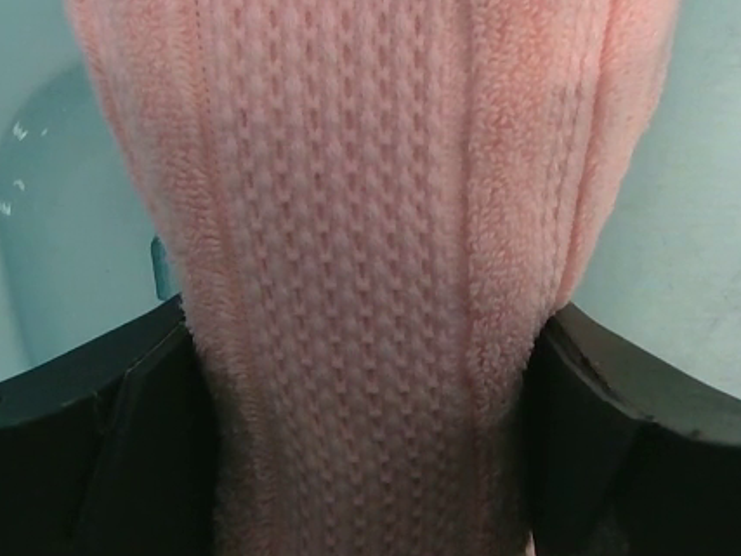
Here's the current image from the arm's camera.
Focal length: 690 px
The camera is separated from the towel @ (x=373, y=105) by 7.8 cm.
